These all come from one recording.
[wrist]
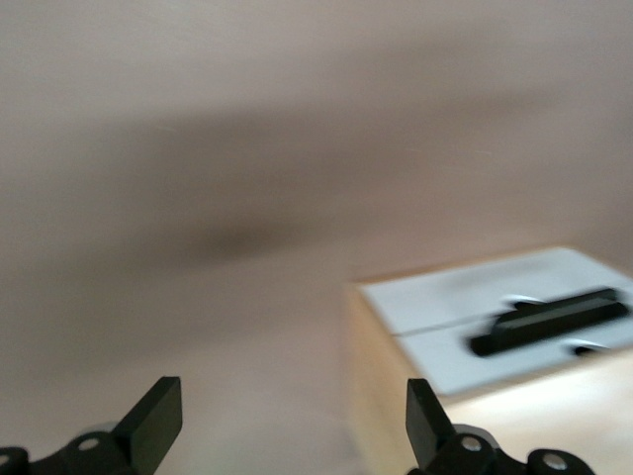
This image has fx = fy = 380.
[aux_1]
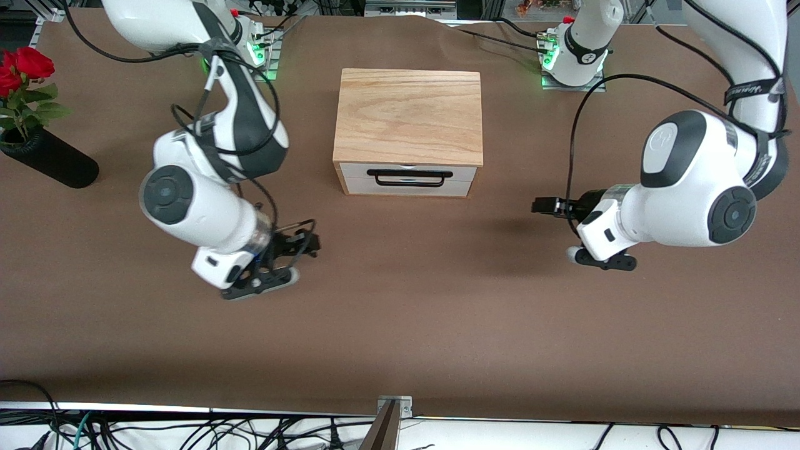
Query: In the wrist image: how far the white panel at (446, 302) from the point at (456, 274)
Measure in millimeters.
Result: About 69 millimetres.
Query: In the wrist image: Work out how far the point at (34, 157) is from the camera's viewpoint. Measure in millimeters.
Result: About 329 millimetres.
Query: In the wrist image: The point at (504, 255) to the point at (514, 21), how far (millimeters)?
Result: About 294 millimetres.
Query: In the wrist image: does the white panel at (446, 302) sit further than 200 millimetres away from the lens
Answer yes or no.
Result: Yes.
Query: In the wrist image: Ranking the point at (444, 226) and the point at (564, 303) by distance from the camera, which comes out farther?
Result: The point at (444, 226).
